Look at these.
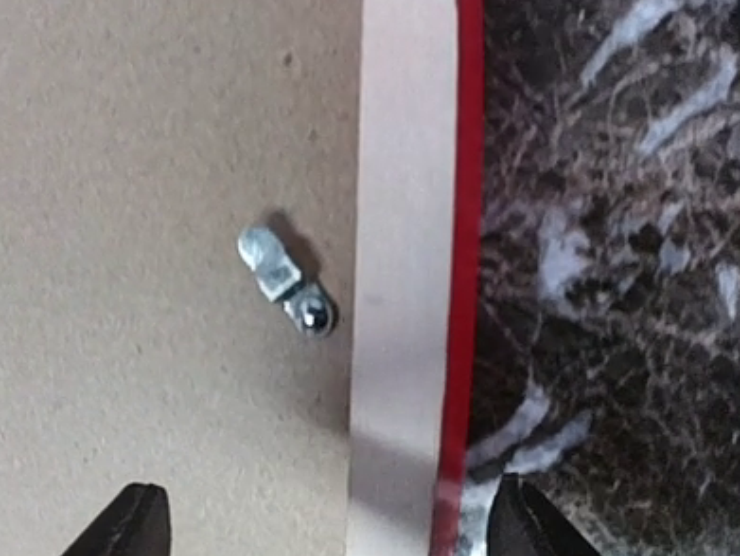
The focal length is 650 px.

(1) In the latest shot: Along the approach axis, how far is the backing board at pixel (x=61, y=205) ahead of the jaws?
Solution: 2.5 inches along the approach axis.
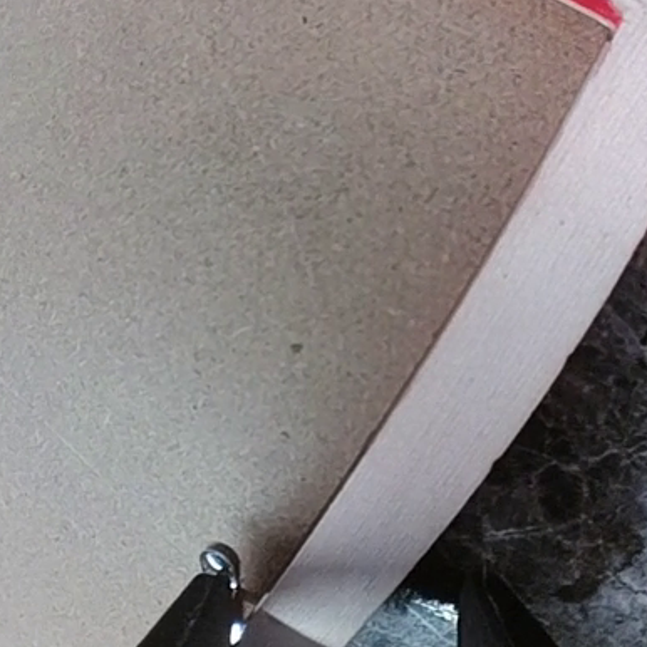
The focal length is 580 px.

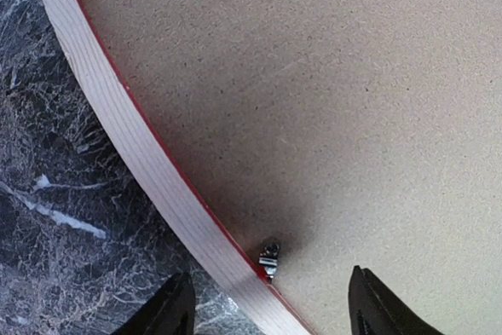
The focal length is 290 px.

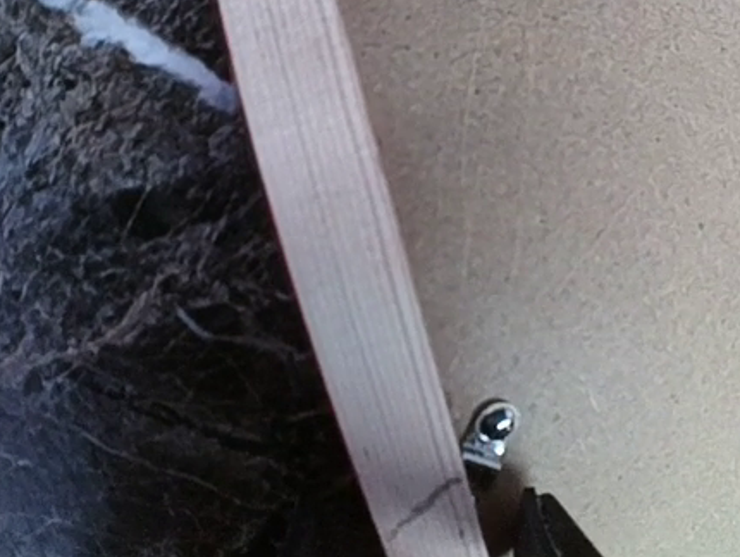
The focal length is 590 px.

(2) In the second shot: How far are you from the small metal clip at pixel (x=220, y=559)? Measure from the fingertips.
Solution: About 1.1 inches.
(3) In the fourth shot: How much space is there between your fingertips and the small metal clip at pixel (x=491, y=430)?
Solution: About 0.8 inches.
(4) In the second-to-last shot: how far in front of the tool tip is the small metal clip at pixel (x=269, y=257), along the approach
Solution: The small metal clip at pixel (x=269, y=257): 1.0 inches.
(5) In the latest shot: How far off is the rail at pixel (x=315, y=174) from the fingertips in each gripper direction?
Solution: That's 0.6 inches left, 2.3 inches up and 0.4 inches forward.
